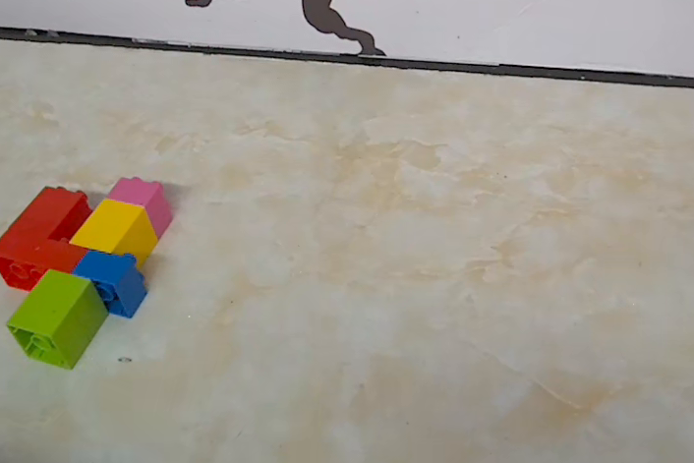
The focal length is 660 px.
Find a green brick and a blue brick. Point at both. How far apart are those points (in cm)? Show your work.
Green brick: pixel (60, 316), depth: about 37.3 cm
Blue brick: pixel (112, 270), depth: about 39.4 cm
Difference in the image plane: about 3.0 cm
Depth difference = 39.4 - 37.3 = 2.1 cm
Distance = sqrt(difference in the image plane^2 + depth difference^2) = sqrt(3.0^2 + 2.1^2) = 3.7 cm
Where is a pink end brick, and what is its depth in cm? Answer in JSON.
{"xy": [139, 193], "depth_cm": 44.2}
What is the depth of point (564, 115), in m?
0.509
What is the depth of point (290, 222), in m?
0.453
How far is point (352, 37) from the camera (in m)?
0.614
